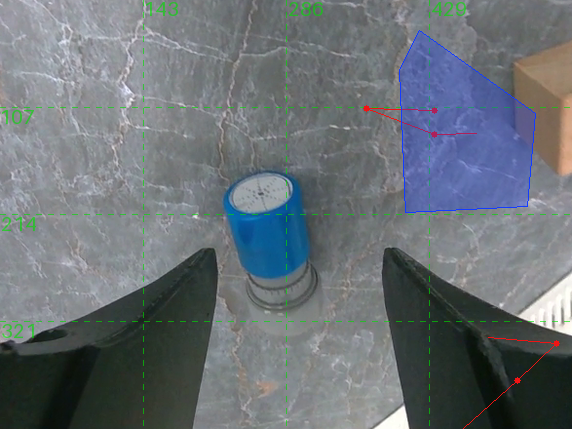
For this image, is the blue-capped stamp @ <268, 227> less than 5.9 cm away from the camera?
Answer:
no
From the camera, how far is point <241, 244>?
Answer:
around 15.2 cm
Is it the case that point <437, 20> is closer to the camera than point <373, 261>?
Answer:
yes
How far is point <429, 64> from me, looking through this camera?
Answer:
around 13.5 cm
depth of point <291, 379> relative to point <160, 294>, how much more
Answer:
around 16.9 cm
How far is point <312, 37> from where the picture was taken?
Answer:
around 12.7 cm
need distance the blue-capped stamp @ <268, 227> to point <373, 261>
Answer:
around 7.5 cm
